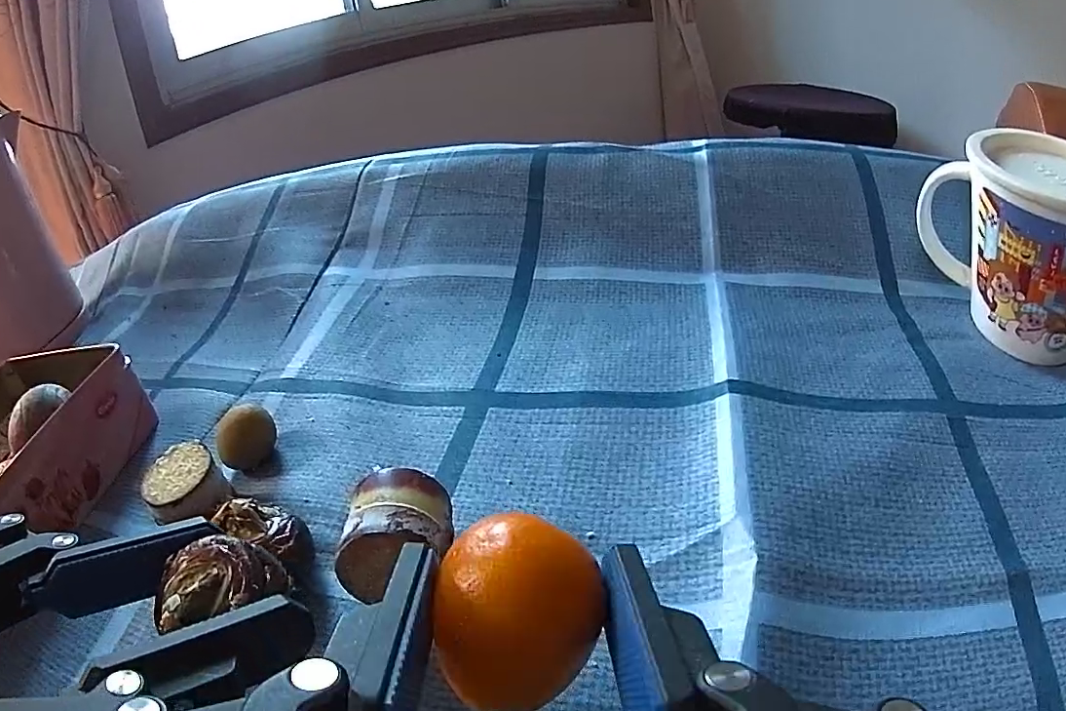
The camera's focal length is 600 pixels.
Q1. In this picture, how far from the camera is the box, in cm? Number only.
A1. 24.8

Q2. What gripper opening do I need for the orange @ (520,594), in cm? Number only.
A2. 3.2

